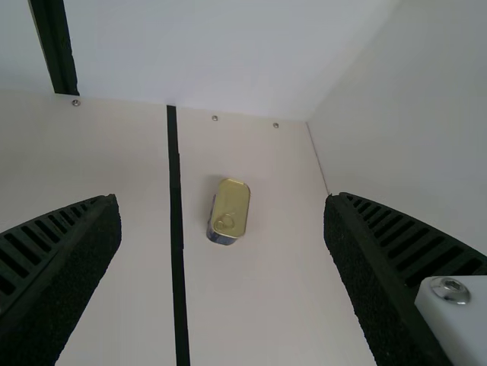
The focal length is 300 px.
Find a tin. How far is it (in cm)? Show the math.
Pixel: (230, 207)
Endpoints: (222, 244), (237, 180)
Size in the image = √((237 - 222)² + (244 - 180)²) = 66 px
True size ≈ 10.7 cm
Depth = focal length × true size / size in the image = 300 × 10.7 / 66 = 48.6 cm
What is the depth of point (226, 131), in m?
0.616
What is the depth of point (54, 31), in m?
0.433
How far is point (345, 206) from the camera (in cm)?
10.2
